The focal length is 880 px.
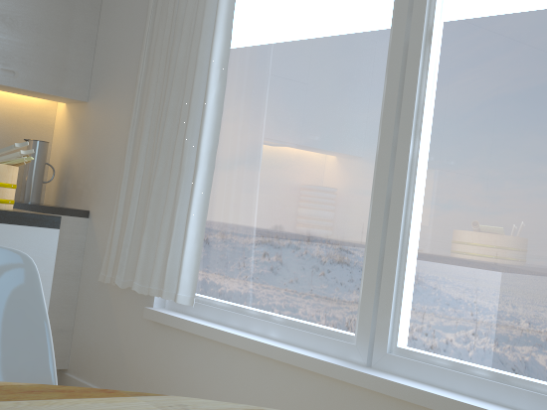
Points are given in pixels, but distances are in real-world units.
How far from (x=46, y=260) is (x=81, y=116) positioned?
7.90ft

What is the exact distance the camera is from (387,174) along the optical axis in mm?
3169

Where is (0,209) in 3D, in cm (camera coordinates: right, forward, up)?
(-80, 259, -1)

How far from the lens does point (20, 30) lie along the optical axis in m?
4.65

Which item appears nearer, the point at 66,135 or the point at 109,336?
the point at 109,336

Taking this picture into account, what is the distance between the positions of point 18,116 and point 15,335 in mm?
3542

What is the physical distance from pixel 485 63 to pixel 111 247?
86.0 inches

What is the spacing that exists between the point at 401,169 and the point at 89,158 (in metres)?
2.26

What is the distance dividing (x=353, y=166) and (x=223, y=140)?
877 mm

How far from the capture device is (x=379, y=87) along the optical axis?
3293mm

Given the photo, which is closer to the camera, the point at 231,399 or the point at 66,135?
the point at 231,399

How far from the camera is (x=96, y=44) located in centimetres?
492

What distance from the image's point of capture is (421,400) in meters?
2.80

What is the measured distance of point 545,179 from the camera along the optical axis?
2.70 metres

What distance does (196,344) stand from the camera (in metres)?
3.86

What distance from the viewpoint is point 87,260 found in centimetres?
472

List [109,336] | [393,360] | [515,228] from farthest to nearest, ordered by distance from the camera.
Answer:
[109,336]
[393,360]
[515,228]

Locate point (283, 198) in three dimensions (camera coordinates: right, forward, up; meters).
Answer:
(0.04, 3.66, 0.03)

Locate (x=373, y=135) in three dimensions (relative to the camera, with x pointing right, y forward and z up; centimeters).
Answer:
(38, 329, 26)

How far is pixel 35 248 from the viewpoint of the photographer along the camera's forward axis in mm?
2668

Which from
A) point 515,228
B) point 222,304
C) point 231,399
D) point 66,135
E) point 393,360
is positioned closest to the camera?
point 515,228

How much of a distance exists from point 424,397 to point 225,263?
1.36m

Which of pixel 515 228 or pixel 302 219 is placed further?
pixel 302 219
